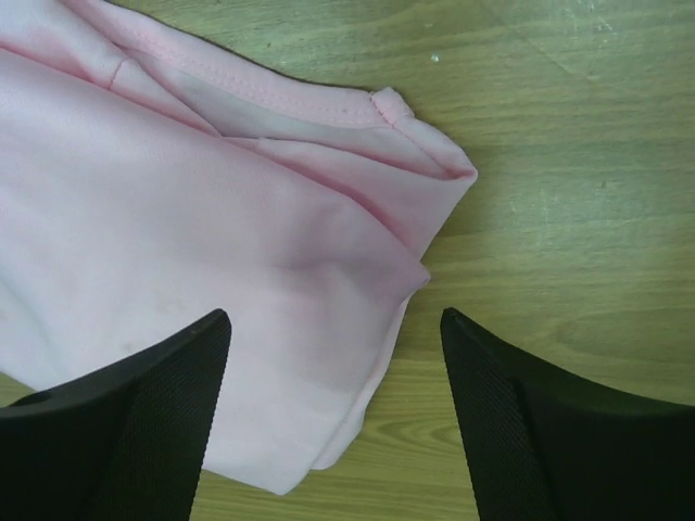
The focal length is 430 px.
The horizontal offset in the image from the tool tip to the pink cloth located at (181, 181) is 60 millimeters to the left.
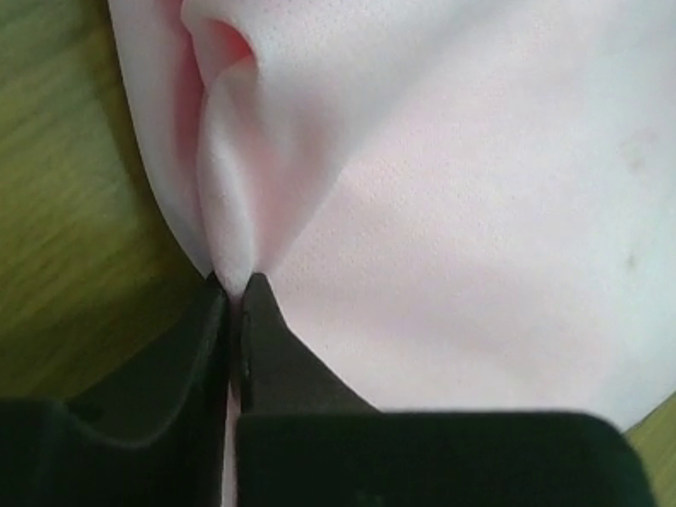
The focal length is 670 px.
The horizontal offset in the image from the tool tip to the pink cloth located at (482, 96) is 60 millimeters to the right.
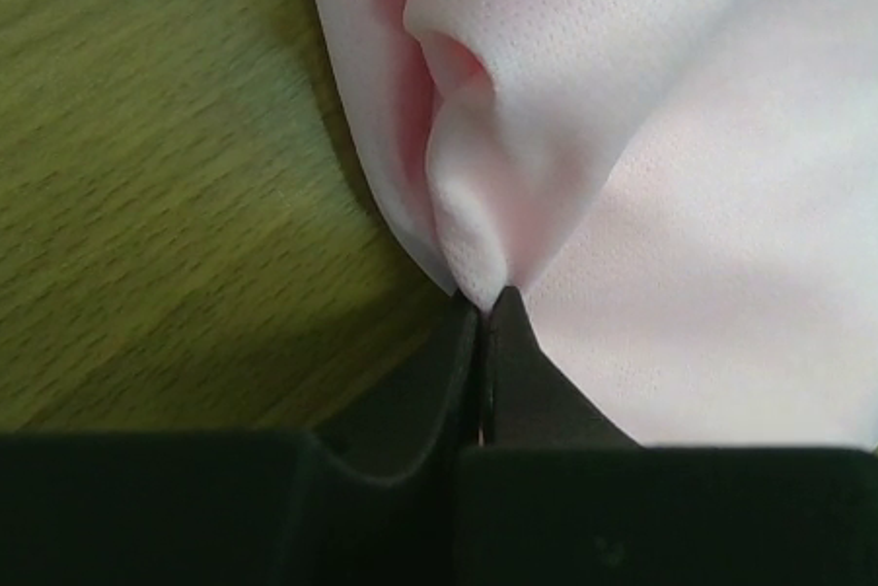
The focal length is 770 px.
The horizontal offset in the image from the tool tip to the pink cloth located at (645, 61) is 27 millimeters to the right.
